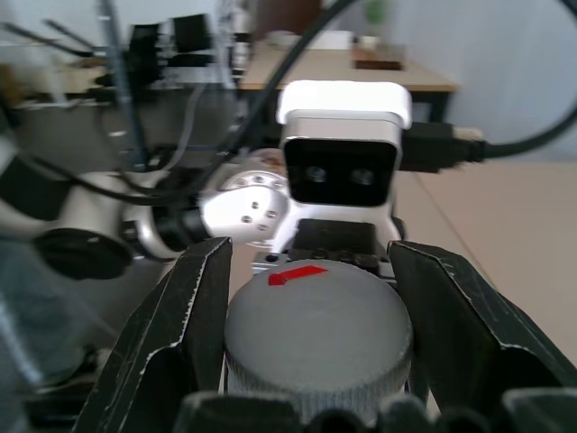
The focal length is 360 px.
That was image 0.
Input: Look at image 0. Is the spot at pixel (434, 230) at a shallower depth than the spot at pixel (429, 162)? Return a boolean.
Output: false
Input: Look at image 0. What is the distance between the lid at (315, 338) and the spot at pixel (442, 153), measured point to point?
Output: approximately 10.0 centimeters
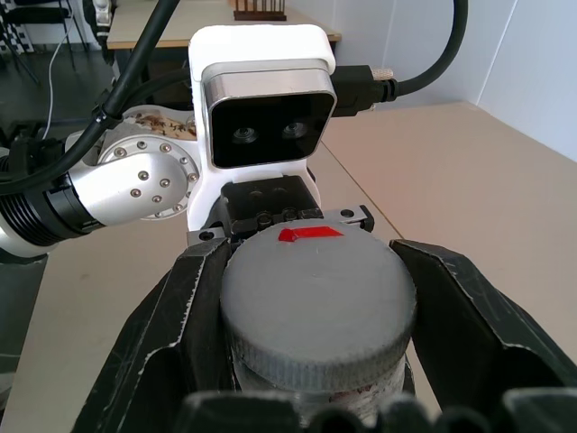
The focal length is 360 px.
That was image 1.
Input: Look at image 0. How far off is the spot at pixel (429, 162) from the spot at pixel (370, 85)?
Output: approximately 4.2 centimeters
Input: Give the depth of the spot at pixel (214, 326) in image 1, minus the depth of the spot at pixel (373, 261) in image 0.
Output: -6.7 centimeters
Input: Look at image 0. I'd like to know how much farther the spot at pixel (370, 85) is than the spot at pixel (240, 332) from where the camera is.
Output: approximately 4.8 centimeters
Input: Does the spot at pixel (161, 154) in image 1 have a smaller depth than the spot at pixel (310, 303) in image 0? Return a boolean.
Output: false
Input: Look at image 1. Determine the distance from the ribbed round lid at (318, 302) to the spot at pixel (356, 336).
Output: approximately 1.1 centimeters
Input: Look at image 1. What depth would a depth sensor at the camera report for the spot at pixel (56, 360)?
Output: approximately 29.5 centimeters
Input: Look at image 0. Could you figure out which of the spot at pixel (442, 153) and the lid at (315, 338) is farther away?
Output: the spot at pixel (442, 153)
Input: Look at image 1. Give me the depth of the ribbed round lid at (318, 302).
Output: approximately 7.9 centimeters
